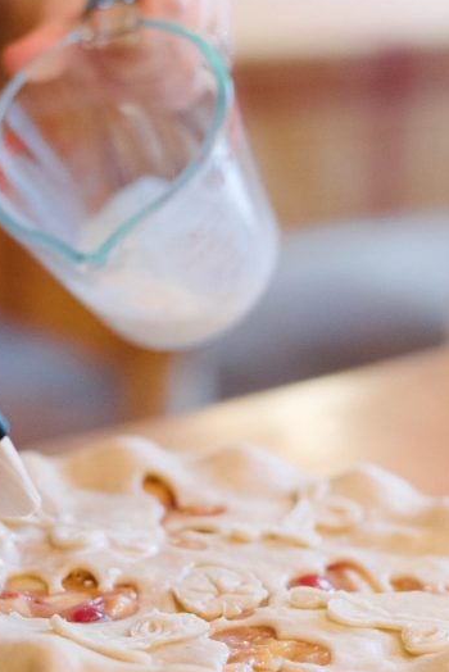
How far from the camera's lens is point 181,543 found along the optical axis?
24.3 inches

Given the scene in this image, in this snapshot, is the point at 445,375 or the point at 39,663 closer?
the point at 39,663

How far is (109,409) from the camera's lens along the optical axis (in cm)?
260

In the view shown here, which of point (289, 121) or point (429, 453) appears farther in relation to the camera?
point (289, 121)

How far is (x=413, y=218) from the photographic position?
2659 millimetres

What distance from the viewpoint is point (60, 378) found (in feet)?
9.09

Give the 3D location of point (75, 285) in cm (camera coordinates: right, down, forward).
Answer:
(-7, -3, 73)

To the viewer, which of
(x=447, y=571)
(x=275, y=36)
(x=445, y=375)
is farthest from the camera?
(x=275, y=36)

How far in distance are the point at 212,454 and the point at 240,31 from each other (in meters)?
1.54

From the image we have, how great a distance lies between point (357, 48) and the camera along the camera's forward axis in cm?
236

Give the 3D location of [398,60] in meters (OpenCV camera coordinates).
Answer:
(0.29, -0.45, 2.48)

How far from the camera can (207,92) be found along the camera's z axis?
789 millimetres

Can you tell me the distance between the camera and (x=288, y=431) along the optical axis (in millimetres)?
890

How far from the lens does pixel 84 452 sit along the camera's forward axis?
0.71 meters

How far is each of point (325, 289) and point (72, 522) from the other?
2567 mm

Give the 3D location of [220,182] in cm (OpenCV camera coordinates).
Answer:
(0, -8, 73)

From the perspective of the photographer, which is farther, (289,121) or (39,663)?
(289,121)

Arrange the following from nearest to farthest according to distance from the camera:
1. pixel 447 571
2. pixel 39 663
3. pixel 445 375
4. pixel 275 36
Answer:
1. pixel 39 663
2. pixel 447 571
3. pixel 445 375
4. pixel 275 36

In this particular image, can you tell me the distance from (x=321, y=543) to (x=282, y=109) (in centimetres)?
173

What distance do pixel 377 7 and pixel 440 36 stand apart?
131 mm

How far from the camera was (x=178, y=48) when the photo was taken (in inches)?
31.0

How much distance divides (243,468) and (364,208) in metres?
1.85

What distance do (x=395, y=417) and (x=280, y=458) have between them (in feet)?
0.53
